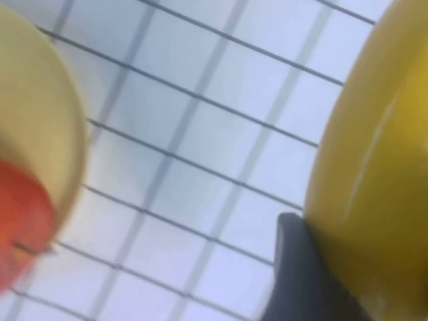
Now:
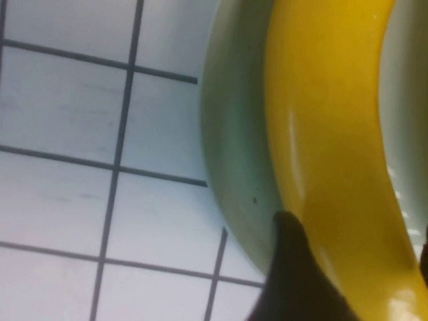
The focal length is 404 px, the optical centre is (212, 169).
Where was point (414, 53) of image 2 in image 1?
out of view
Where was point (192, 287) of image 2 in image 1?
out of view
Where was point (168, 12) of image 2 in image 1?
out of view
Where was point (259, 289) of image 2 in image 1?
out of view
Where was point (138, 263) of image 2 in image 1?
out of view
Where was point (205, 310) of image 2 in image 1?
out of view
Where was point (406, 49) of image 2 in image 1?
out of view
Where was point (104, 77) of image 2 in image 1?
out of view
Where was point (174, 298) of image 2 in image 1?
out of view
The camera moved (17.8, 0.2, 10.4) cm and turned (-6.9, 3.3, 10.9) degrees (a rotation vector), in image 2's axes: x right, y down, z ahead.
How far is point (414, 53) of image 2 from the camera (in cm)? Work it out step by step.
Same point in image 1: out of view, so can't triangulate
Depth by eye ~ 15.9 cm
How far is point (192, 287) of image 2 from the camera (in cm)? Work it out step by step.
Same point in image 1: out of view, so can't triangulate
Depth by eye ~ 18.0 cm
